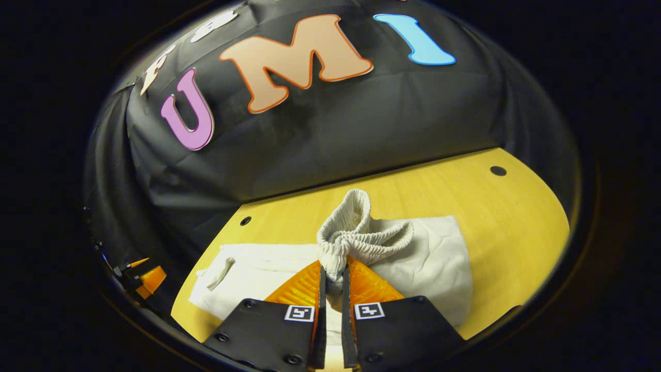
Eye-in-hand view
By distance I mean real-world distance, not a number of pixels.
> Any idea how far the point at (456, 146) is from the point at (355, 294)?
61.6cm
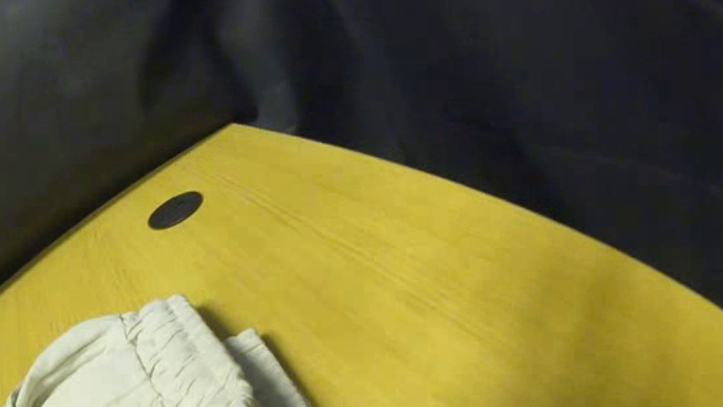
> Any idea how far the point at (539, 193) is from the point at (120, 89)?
46.1cm
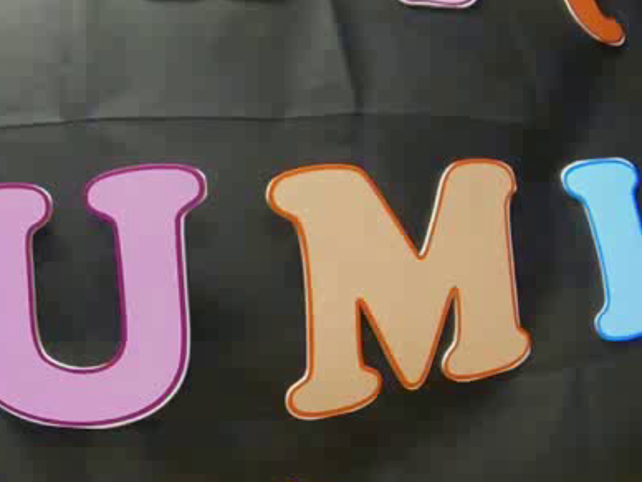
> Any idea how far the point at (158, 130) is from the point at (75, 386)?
33.1cm
